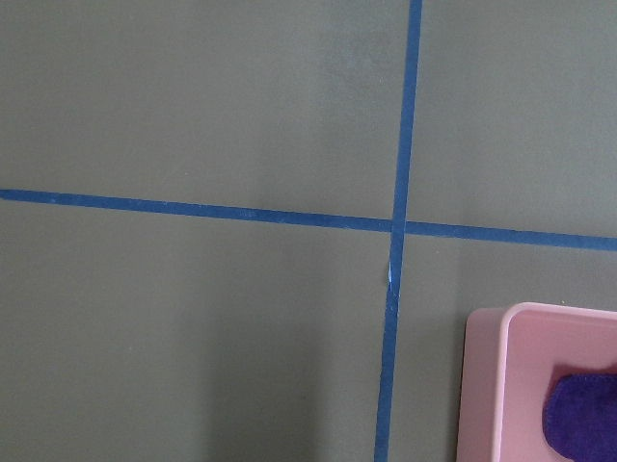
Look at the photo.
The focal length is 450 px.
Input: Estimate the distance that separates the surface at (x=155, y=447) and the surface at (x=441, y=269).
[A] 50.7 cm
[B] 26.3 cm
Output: B
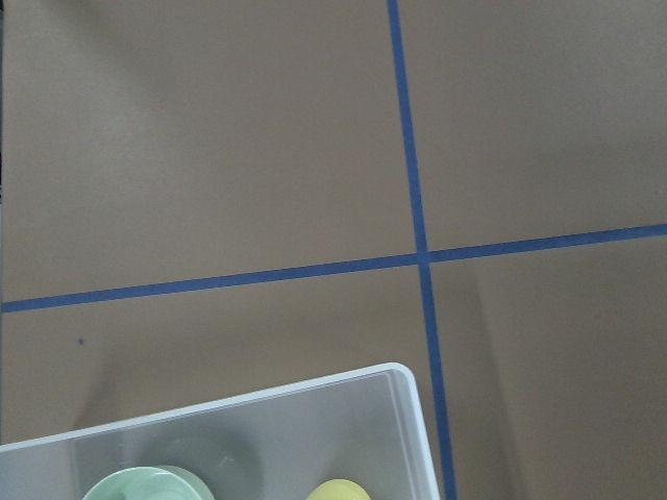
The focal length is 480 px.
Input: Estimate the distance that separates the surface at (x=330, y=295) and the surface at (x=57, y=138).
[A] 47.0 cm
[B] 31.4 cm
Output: B
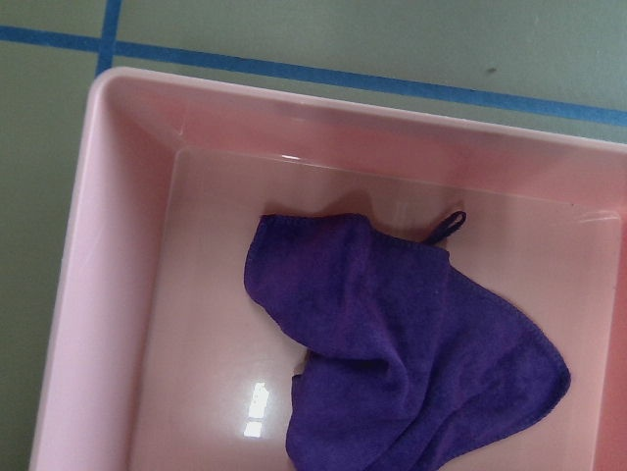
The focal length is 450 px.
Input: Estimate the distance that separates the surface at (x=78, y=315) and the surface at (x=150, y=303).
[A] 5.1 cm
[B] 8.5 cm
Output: B
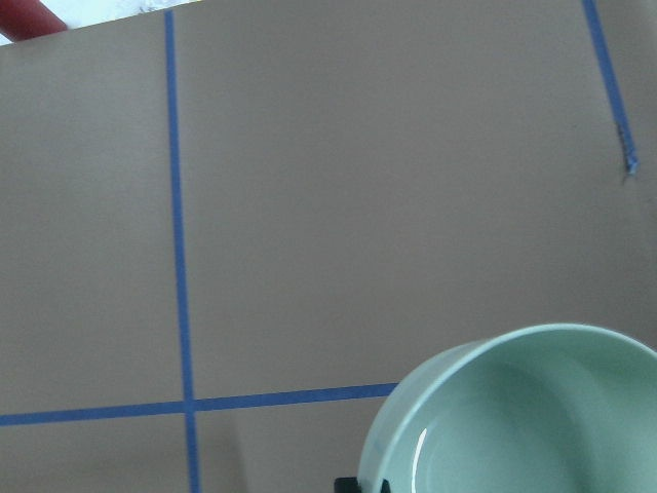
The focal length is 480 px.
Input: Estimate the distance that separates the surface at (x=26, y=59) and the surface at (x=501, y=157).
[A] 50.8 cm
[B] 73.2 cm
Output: A
